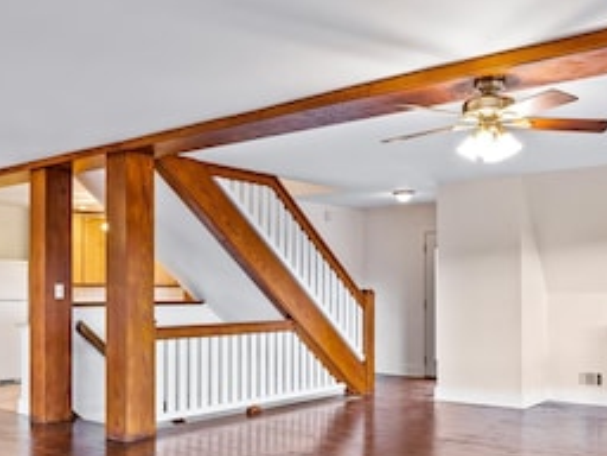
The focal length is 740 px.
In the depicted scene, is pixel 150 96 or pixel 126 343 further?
pixel 126 343

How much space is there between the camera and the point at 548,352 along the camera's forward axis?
775 cm

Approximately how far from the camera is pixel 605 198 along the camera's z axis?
7.00 m

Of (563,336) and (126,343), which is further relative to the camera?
(563,336)

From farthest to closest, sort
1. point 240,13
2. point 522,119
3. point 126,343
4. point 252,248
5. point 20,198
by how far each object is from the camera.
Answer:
point 20,198, point 252,248, point 126,343, point 522,119, point 240,13

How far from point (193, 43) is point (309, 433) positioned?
3610 mm

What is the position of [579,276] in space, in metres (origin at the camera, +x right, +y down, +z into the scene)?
(2.78, 0.50, 7.49)

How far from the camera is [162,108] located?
4726 mm

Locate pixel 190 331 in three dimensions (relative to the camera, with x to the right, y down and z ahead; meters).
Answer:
(-0.98, 0.91, 6.38)

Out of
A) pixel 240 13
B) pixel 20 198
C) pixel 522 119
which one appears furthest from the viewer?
pixel 20 198

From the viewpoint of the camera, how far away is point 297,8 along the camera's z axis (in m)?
3.10

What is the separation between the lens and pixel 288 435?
19.4ft

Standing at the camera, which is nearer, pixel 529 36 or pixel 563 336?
pixel 529 36

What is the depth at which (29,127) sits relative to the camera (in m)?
5.28

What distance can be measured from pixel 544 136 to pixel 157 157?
3070 millimetres

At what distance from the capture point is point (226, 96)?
4.44 meters

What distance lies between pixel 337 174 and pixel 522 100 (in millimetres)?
3778

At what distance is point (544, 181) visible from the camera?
7.31 metres

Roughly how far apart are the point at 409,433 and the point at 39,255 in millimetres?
3595

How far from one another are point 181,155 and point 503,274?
11.2ft

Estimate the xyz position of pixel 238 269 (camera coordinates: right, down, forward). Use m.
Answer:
(-0.65, 0.43, 7.37)

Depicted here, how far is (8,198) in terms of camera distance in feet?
31.7

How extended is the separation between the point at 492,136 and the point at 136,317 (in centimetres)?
319
